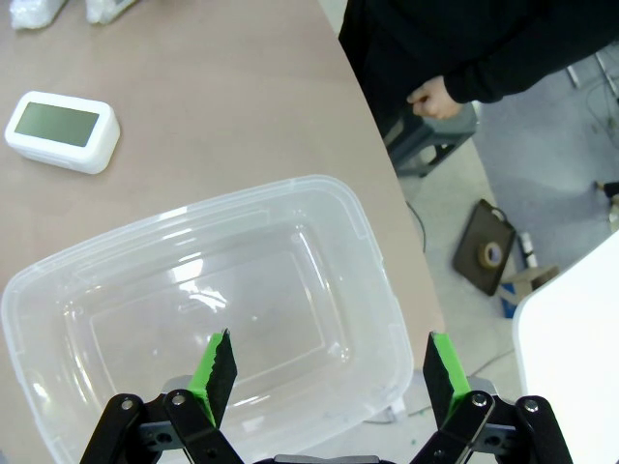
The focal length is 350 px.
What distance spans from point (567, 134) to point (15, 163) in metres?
2.74

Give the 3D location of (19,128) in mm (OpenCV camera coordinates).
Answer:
(-320, -123, 276)

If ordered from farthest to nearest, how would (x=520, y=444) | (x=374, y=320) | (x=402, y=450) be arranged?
1. (x=402, y=450)
2. (x=374, y=320)
3. (x=520, y=444)

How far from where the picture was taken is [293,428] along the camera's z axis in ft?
0.86

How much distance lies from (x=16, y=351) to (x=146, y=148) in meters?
0.25

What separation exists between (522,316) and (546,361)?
10.6 cm

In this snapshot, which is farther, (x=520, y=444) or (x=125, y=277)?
(x=125, y=277)

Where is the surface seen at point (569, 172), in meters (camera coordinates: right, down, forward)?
(1.700, -0.440, 1.830)

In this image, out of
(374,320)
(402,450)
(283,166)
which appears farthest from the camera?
(402,450)

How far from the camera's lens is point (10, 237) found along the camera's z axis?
0.30 metres

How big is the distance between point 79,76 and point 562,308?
805 millimetres

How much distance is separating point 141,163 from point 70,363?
23.3cm

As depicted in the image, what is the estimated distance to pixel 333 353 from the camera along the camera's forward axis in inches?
14.45

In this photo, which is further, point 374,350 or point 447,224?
point 447,224

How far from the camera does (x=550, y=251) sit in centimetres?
166.1

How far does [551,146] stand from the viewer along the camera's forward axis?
1.82m

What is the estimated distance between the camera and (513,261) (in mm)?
1560

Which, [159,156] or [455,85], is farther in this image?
[455,85]

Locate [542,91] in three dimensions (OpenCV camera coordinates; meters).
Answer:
(1.607, -1.027, 1.899)

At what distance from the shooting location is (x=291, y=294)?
367mm

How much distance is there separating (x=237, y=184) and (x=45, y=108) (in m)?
0.24

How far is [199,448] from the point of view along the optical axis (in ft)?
0.24

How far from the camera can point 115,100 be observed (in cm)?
35.1
